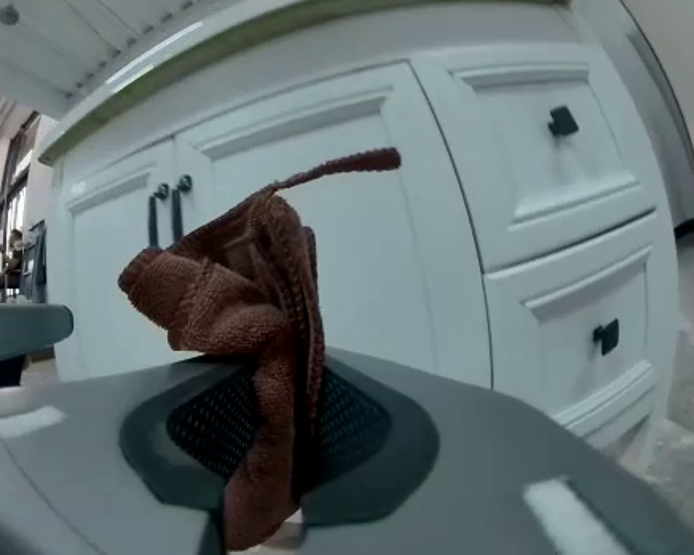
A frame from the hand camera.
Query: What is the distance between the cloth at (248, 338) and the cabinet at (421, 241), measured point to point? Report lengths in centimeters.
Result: 17.6 cm
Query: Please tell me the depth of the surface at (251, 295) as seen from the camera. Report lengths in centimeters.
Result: 8.4 cm
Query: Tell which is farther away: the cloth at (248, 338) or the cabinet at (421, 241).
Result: the cabinet
